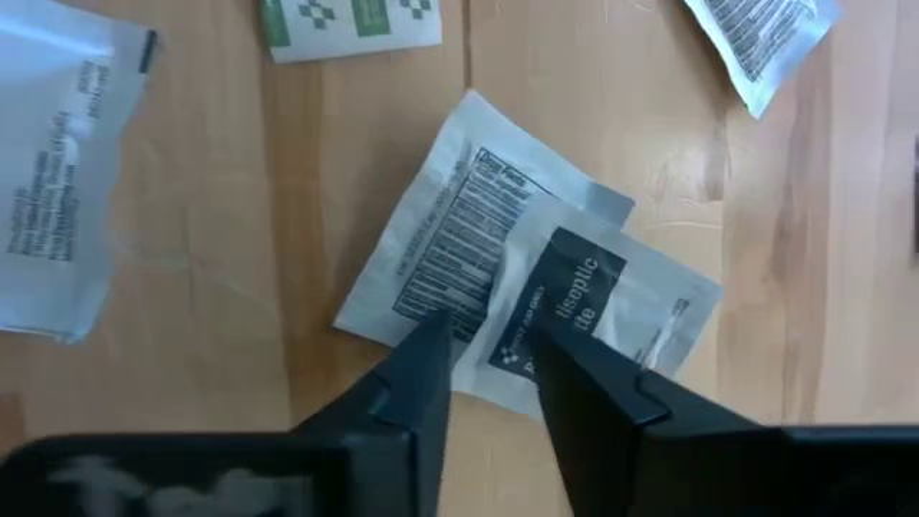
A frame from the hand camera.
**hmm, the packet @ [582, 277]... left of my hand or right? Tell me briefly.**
Compared with the jaws, the packet @ [582, 277] is off to the right.

